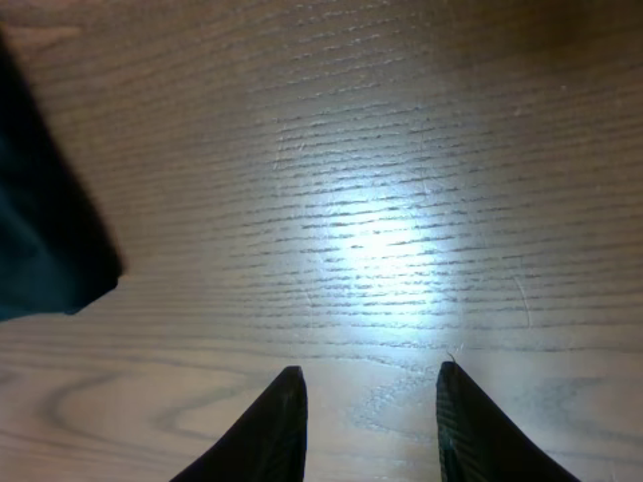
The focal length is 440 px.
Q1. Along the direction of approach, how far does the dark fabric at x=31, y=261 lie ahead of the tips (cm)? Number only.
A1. 10.7

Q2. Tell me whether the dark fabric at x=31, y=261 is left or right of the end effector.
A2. left

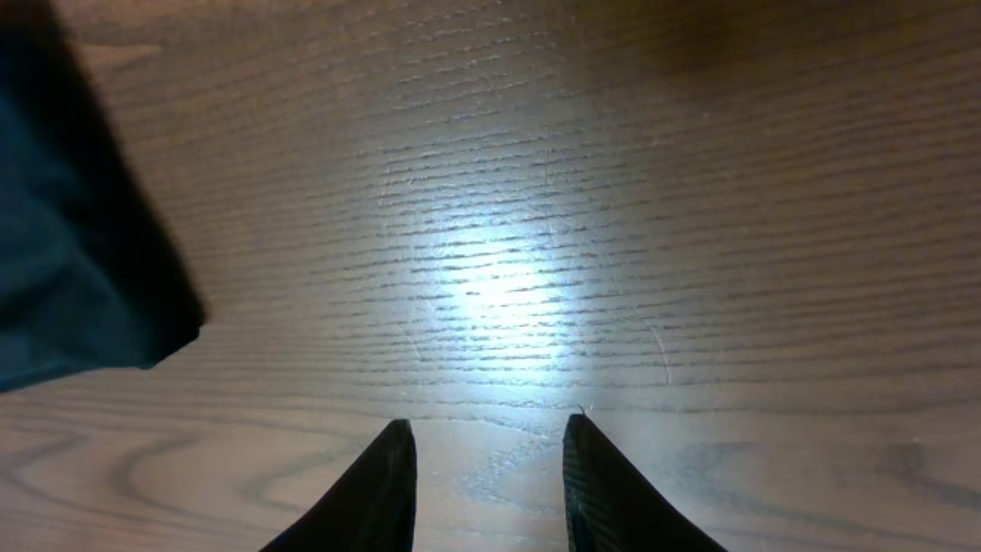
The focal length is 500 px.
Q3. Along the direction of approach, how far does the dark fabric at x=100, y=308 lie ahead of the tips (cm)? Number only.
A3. 10.5

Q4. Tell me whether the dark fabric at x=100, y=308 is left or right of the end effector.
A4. left

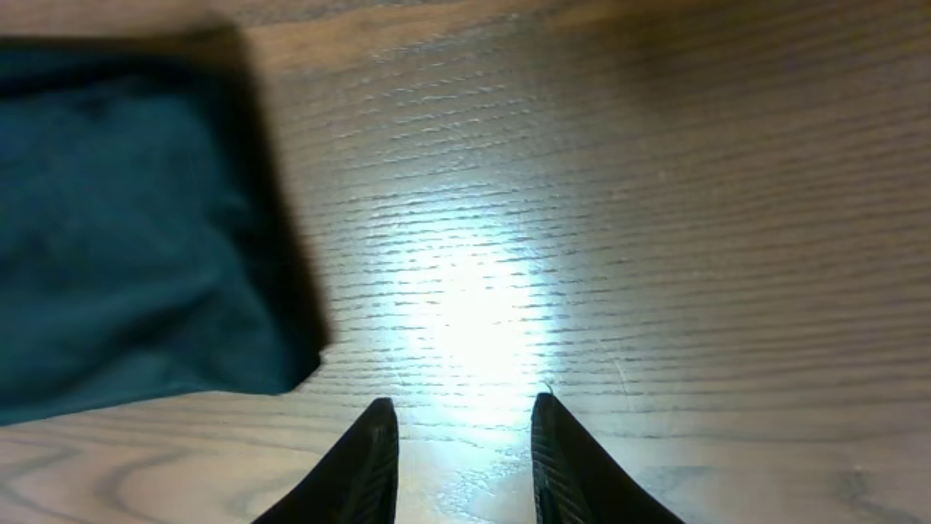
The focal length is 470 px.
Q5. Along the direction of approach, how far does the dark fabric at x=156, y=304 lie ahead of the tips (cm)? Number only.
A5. 11.7

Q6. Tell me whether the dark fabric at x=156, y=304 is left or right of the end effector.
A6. left

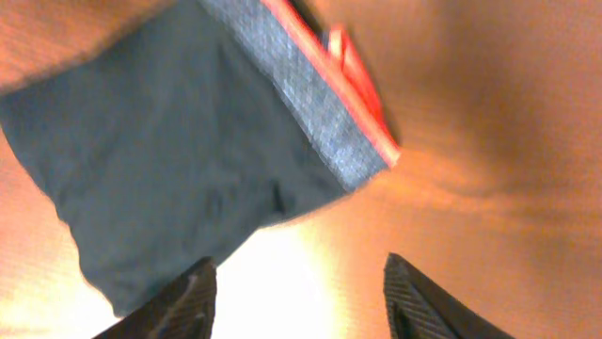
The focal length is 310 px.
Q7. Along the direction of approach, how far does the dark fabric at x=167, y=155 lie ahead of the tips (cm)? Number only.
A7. 17.0

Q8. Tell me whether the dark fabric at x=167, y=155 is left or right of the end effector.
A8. left

